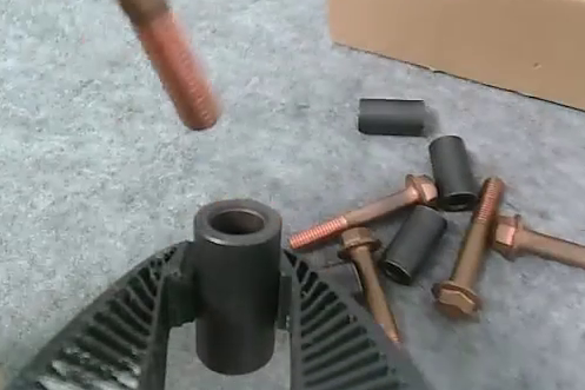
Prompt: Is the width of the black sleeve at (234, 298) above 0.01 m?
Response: yes

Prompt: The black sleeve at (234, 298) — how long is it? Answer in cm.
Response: 4.3 cm

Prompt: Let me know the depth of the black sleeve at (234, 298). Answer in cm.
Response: 12.2 cm

